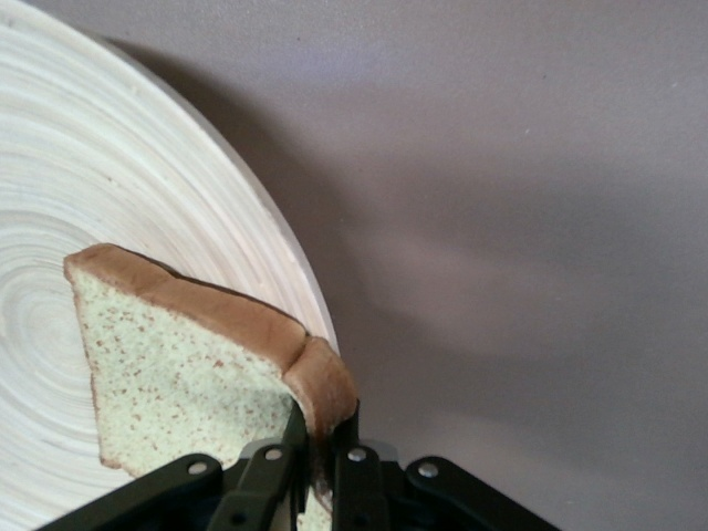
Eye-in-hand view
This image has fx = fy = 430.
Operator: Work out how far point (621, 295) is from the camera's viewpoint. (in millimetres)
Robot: Depth: 187 mm.
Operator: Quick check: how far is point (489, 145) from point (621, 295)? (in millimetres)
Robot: I get 89 mm.
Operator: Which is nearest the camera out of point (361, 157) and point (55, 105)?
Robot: It's point (55, 105).
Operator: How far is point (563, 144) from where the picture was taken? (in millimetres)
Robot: 167 mm.
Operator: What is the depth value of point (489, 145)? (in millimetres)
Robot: Roughly 171 mm.
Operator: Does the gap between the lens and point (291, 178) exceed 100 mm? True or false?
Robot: True.
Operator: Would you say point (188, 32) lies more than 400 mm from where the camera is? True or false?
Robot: False.
